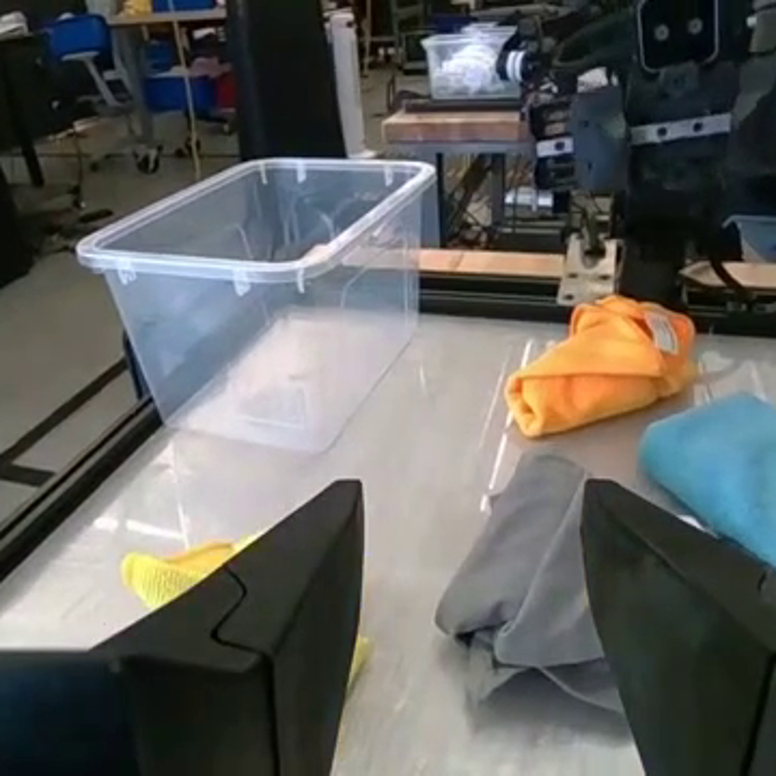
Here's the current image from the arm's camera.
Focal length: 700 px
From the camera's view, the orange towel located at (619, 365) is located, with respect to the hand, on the right.
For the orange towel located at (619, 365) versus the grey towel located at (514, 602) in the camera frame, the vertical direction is up.
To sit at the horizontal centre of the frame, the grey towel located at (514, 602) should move left.
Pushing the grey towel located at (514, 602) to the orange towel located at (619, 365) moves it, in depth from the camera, farther
